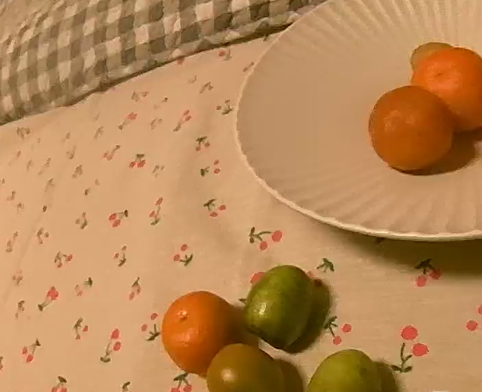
[request] Is the spot at pixel (279, 166) in excess of 4.6 inches from the lens?
[reply] Yes
[request] Compute the depth of the spot at pixel (6, 339) in camera coordinates. [inches] Digits only.
[reply] 11.8
[request] Depth estimate for the spot at pixel (355, 155), please. [inches] Digits only.
[reply] 9.2
[request] I need to know: is the spot at pixel (354, 80) nearer the camera than the spot at pixel (409, 97) is?
[reply] No
